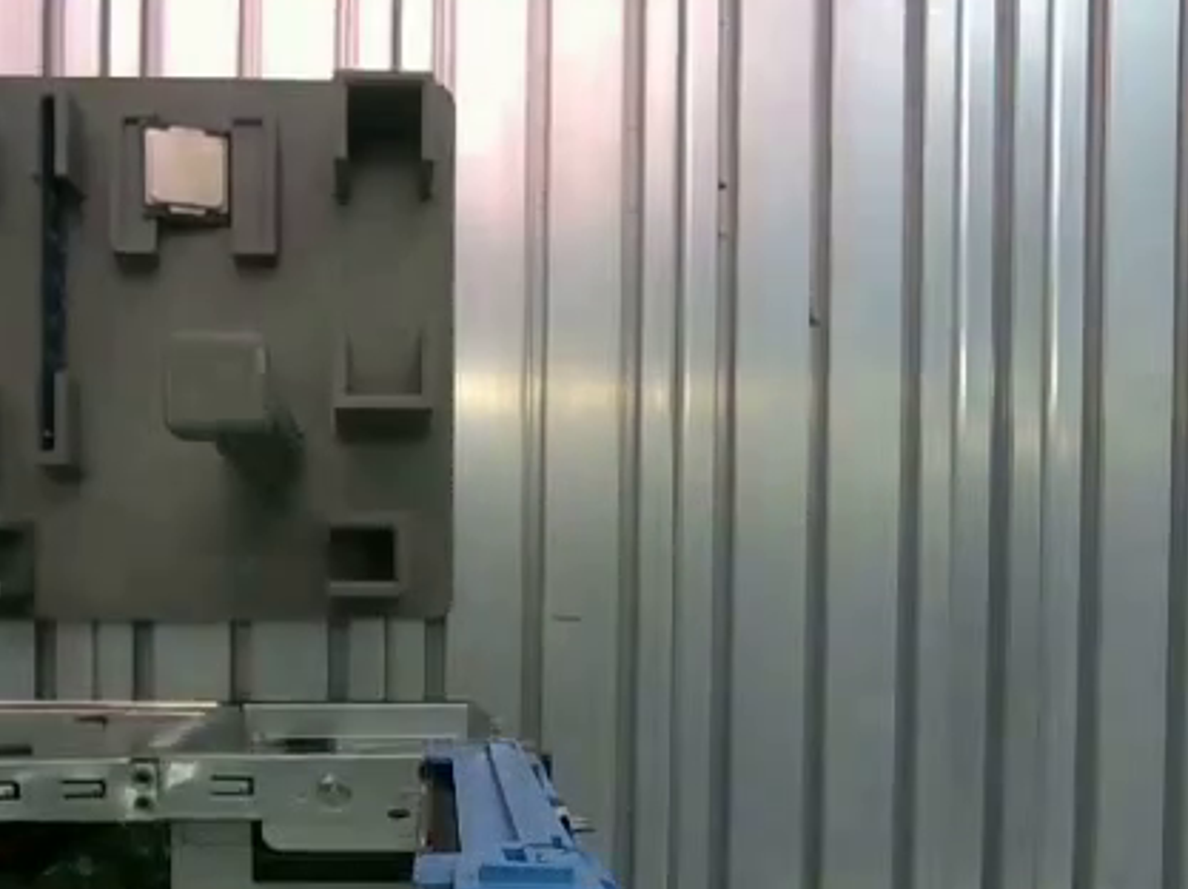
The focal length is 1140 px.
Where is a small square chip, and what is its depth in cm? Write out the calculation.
Location: (183, 172)
Edges: (186, 126), (186, 215)
Span in pixels = 215 - 126 = 89 px
Real span: about 3.5 cm
Distance = focal length * real span / span in pixels = 1140 * 3.5 / 89 = 44.8 cm
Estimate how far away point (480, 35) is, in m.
0.468
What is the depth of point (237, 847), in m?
0.306
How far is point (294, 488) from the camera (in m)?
0.459
